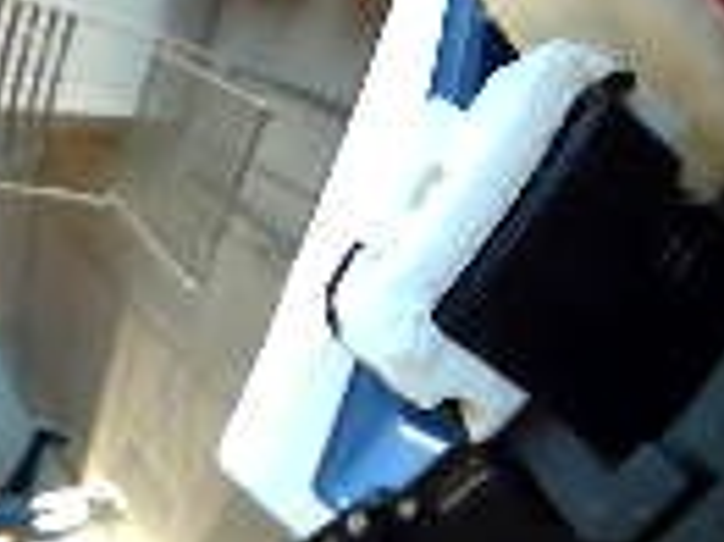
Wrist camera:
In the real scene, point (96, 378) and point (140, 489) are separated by 0.67m, point to point.
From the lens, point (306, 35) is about 1.12m away.
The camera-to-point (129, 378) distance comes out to 1.89m.
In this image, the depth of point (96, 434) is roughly 2.20m.
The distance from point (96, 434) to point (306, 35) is 2.48m.
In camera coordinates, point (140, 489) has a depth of 2.06m.
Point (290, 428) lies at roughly 0.38m from the camera.
